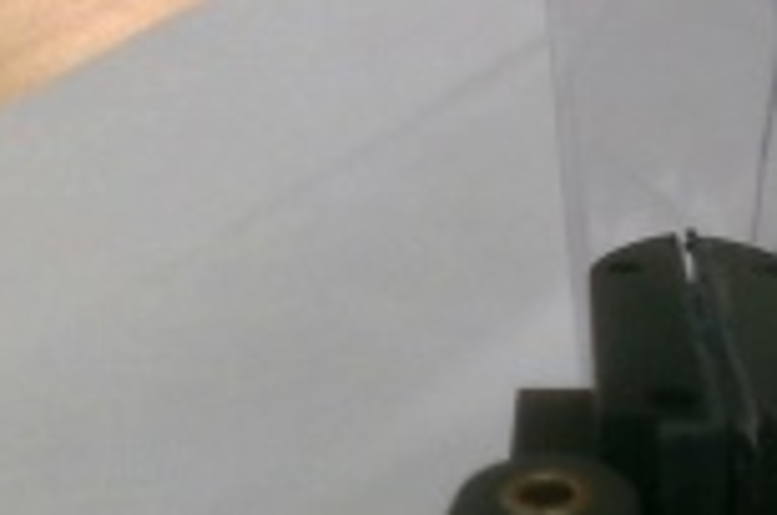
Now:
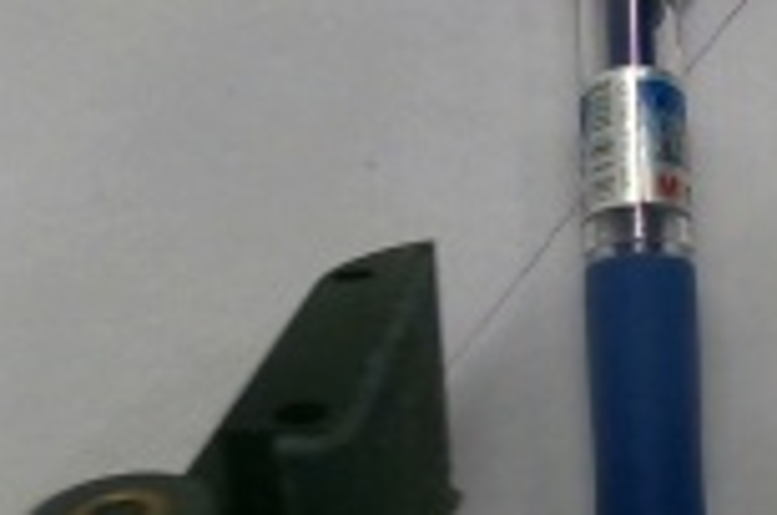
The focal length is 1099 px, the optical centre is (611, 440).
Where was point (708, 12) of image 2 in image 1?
out of view
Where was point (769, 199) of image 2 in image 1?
out of view
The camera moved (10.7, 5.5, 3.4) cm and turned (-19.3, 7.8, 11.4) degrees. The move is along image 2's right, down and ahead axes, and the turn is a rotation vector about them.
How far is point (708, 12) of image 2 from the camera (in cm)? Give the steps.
Match in image 1: out of view, so can't triangulate
Depth by eye ~ 12.7 cm
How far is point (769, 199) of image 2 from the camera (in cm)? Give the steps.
Match in image 1: out of view, so can't triangulate
Depth by eye ~ 12.3 cm
